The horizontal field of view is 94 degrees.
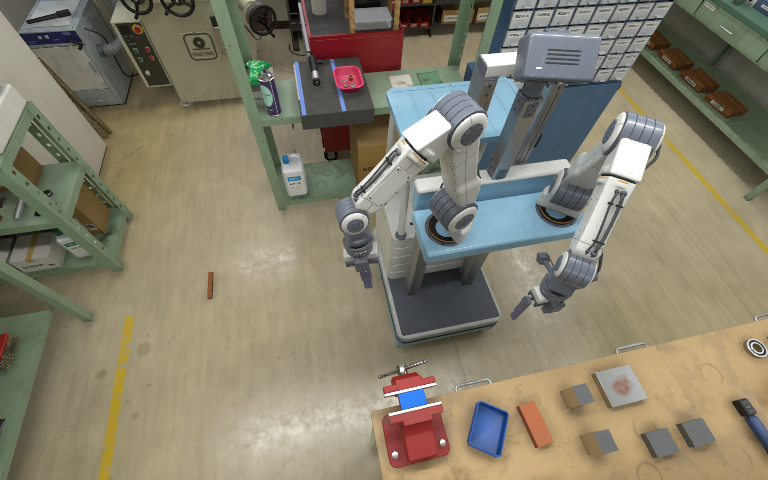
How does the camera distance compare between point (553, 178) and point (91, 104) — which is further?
point (91, 104)

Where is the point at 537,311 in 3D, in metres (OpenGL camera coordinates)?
(0.899, -0.419, -2.109)

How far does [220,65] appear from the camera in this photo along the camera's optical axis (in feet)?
8.987

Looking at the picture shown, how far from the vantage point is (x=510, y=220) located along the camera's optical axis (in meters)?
1.120

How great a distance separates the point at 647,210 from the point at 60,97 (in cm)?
395.5

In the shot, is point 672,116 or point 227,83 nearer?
point 227,83

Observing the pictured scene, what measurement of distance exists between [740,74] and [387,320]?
12.262 ft

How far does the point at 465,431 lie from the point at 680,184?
2802 millimetres

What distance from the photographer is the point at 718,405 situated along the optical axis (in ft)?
3.568

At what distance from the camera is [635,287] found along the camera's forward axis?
2.224 metres

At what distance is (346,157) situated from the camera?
106.80 inches

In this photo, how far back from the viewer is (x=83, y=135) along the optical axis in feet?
7.868

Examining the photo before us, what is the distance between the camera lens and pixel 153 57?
2584 mm

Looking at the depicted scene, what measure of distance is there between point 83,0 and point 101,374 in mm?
2645

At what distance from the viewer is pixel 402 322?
1.806m

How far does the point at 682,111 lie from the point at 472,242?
11.192ft

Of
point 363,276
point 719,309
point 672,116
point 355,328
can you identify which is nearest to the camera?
point 363,276

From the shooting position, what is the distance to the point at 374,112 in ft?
5.864

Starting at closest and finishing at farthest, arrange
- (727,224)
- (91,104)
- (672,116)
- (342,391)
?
(342,391), (727,224), (91,104), (672,116)

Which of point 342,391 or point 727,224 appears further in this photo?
point 727,224

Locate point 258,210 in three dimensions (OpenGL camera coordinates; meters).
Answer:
(-0.840, 0.198, -2.410)

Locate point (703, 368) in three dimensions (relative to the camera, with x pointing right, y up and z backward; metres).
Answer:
(1.017, -0.409, -1.146)

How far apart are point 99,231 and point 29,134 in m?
0.597
